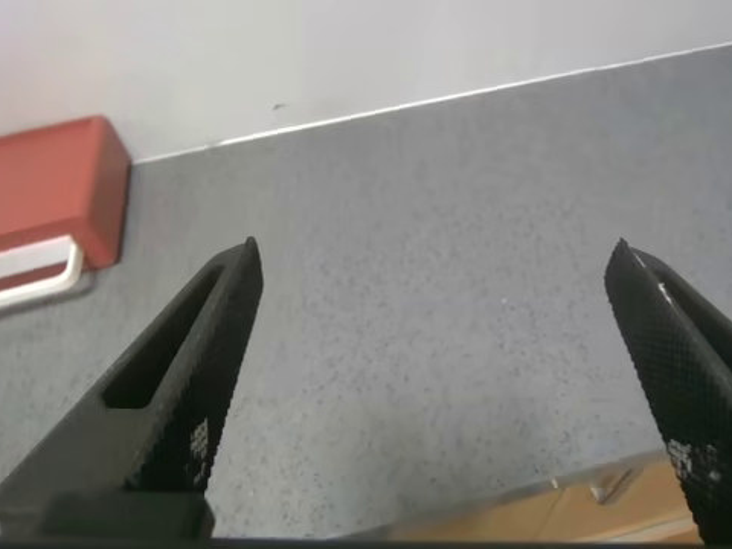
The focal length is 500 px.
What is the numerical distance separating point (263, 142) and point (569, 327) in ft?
1.623

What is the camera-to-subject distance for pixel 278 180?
26.10 inches

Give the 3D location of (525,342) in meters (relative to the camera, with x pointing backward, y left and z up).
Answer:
(-0.453, -0.149, -0.063)

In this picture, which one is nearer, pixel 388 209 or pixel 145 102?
pixel 388 209

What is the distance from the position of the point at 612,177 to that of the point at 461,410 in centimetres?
36.0

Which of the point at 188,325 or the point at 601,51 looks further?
the point at 601,51

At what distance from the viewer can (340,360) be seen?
46.9 centimetres

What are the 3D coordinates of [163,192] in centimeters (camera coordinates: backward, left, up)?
(-67.7, 26.7, 10.8)

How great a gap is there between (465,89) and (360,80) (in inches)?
6.44

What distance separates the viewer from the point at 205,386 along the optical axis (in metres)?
0.088

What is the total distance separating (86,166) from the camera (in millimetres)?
602

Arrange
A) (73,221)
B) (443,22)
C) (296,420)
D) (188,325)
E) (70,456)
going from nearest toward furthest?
1. (70,456)
2. (188,325)
3. (296,420)
4. (73,221)
5. (443,22)

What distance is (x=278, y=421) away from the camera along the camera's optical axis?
43.6 cm

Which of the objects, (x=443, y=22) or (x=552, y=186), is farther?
(x=443, y=22)

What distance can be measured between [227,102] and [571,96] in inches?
19.30

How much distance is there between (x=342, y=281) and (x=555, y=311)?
22.0 cm

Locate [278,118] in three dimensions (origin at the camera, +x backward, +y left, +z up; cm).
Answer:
(-72.4, 12.5, 22.5)

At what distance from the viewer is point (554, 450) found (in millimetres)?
386

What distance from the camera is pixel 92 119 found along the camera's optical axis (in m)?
0.671

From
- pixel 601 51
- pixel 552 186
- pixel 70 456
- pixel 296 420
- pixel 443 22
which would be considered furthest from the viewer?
pixel 601 51

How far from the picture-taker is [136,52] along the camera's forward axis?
631mm

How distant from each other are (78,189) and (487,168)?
481 mm

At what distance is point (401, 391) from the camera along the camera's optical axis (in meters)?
0.439
